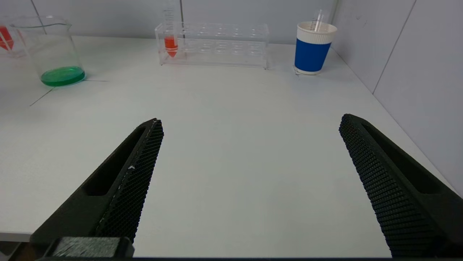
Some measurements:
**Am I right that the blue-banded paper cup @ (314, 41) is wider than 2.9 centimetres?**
yep

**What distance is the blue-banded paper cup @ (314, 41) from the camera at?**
45.2 centimetres

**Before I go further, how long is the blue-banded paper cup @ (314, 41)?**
9.0 centimetres

